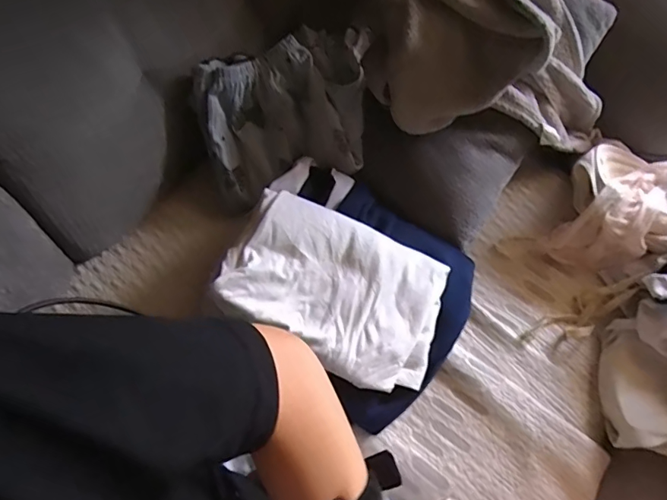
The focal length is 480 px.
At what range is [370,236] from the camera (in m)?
0.542

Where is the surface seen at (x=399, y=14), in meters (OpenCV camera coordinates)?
(0.081, -0.288, 0.585)

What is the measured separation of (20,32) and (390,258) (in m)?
0.389

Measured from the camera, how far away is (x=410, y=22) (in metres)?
0.583

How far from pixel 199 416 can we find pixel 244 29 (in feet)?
2.074

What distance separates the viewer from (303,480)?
0.252 m

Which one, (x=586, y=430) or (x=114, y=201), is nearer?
(x=586, y=430)

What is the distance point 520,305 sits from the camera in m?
0.598

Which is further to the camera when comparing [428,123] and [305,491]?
[428,123]

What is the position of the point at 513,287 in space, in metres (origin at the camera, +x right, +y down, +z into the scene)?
(0.228, 0.048, 0.609)

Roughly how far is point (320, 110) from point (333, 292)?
9.05 inches

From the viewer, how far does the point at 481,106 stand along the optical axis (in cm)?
58.0

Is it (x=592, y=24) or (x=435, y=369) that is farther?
(x=592, y=24)

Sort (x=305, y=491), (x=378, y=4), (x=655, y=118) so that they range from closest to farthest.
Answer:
(x=305, y=491)
(x=378, y=4)
(x=655, y=118)

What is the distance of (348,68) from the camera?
591mm

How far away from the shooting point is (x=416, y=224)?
2.080 feet

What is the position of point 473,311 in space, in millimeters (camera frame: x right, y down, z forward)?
(169, 75, 579)

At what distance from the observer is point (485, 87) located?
561mm

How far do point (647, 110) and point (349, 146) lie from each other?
459 millimetres

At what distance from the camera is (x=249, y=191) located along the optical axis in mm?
632

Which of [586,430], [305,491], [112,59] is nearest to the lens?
[305,491]

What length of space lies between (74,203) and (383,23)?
42.6 centimetres

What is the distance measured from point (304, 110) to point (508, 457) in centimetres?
45.5
